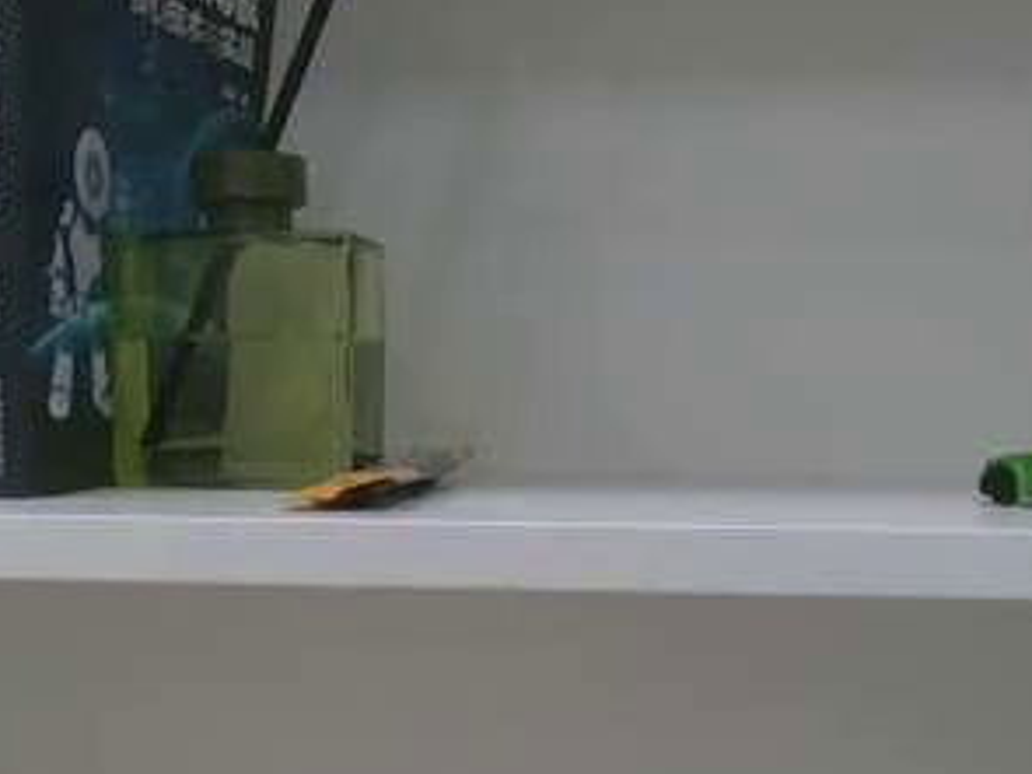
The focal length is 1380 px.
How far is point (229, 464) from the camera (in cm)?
47.9
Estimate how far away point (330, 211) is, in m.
0.594
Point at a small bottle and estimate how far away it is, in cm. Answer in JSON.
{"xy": [246, 316], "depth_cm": 47.1}
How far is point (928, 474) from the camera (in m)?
0.582
